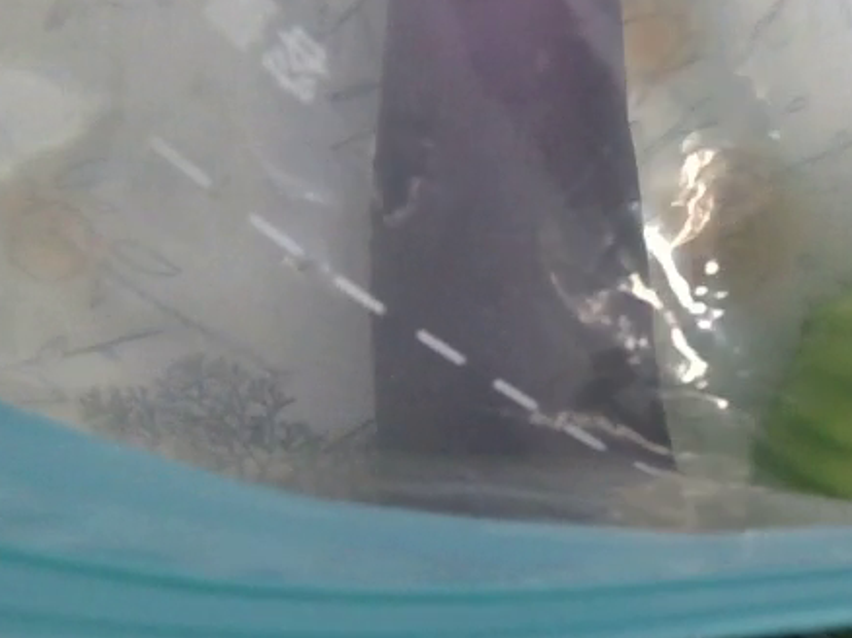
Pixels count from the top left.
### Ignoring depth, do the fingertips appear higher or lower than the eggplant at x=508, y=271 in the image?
Lower

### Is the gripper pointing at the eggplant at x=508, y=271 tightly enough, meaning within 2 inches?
Yes

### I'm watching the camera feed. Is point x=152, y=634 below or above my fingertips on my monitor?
Below

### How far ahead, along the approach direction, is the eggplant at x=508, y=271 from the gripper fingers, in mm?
About 32 millimeters

